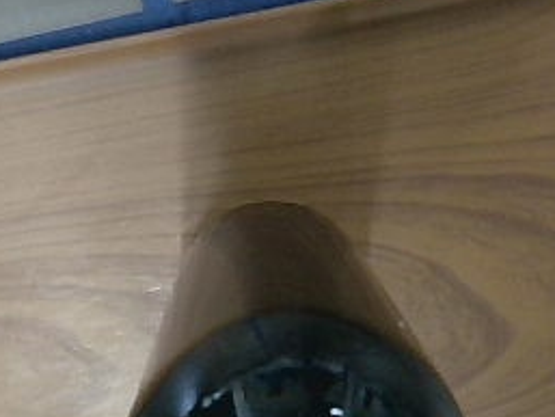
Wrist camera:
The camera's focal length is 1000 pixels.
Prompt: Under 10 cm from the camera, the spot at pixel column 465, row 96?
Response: no

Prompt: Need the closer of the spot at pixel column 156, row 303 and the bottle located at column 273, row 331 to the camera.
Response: Pretty sure it's the bottle located at column 273, row 331.

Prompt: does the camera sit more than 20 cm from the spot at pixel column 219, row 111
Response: yes

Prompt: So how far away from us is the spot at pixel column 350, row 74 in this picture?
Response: 35.3 cm, roughly.

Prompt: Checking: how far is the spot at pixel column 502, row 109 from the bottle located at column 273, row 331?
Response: About 18.9 cm apart.

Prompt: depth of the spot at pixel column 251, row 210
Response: That's 34.6 cm.

